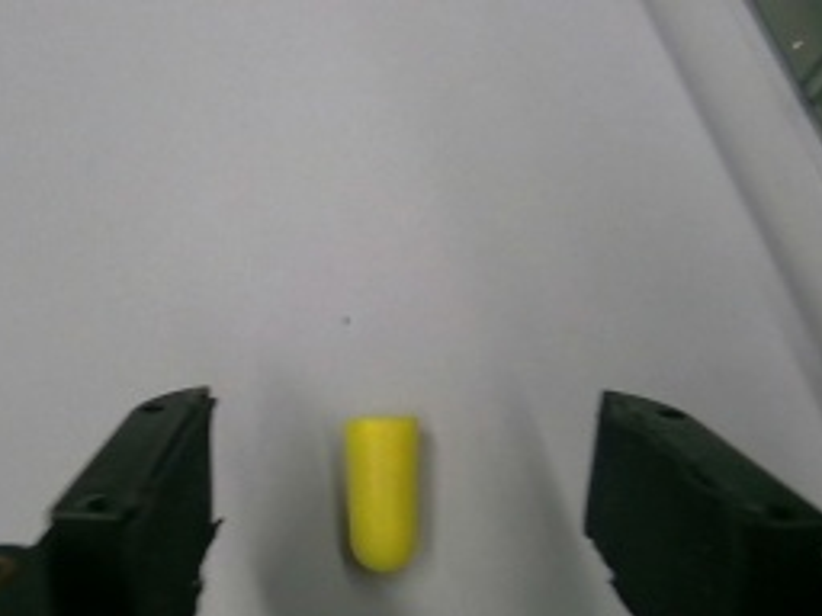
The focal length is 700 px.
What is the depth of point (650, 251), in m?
0.128
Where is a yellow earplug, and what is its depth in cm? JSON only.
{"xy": [383, 489], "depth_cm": 11.1}
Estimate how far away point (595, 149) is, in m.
0.134
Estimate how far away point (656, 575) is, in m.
0.077
